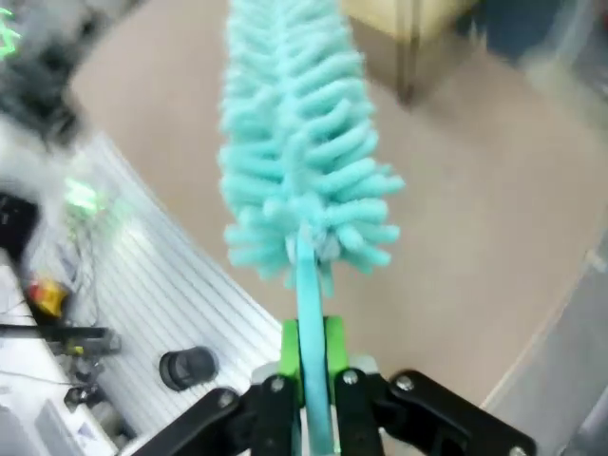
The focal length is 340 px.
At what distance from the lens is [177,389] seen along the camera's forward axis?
22.13 inches

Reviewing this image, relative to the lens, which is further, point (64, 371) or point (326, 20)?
point (64, 371)

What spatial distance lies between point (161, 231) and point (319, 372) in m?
0.718

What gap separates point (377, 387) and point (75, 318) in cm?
95.0

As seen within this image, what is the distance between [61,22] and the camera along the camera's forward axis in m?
1.486

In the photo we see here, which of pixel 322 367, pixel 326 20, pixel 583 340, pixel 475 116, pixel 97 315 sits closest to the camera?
pixel 322 367

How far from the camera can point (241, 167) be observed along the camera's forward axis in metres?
0.142

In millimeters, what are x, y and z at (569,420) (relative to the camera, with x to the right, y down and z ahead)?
(1120, 788, 974)

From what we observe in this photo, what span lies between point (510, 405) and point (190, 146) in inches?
54.50

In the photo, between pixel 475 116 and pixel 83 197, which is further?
pixel 83 197

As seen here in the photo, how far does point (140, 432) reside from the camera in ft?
2.165

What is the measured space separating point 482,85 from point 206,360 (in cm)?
71.3

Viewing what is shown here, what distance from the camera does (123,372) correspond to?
70.4cm

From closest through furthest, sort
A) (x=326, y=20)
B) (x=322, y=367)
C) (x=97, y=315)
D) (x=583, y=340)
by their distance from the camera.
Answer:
(x=322, y=367)
(x=326, y=20)
(x=97, y=315)
(x=583, y=340)

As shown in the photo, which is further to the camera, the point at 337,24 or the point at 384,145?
the point at 384,145

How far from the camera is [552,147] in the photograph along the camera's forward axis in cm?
44.1

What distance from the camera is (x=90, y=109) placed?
0.704 meters

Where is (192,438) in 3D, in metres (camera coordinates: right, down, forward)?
(-0.031, 0.055, 0.078)

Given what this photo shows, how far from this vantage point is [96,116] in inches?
27.21

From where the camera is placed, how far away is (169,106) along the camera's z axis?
0.629 m

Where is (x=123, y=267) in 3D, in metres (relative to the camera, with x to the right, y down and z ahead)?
(-0.446, 0.082, 0.757)

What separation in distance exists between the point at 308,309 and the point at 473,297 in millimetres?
394

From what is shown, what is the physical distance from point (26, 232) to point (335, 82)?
219.0 cm
